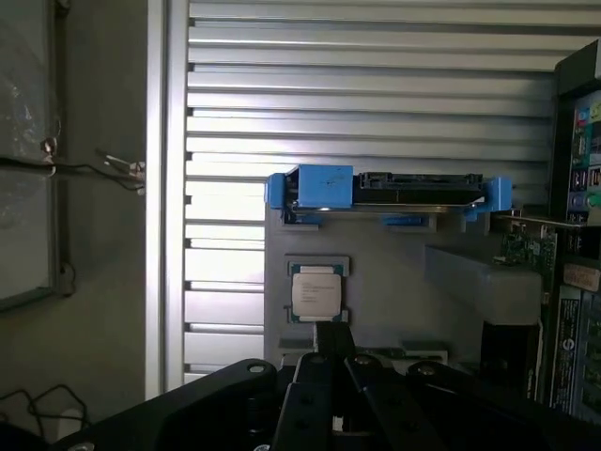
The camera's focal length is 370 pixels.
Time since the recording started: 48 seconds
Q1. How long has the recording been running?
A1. 48 seconds

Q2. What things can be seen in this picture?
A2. A processor, blue brackets, a grey plate, circuit boards, cables, a ridged metal surface and a black gripper.

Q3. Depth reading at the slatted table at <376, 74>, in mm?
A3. I'd say 330 millimetres.

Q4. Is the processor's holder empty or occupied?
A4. The holder is occupied, with the processor sitting in it.

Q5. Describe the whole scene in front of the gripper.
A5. The camera looks down at a ridged metal work surface with a grey plate on it. A processor sits in a grey holder on the plate, below a dark part held by blue brackets. Circuit boards and other electronics are along the right side, and the black gripper reaches in from the bottom.

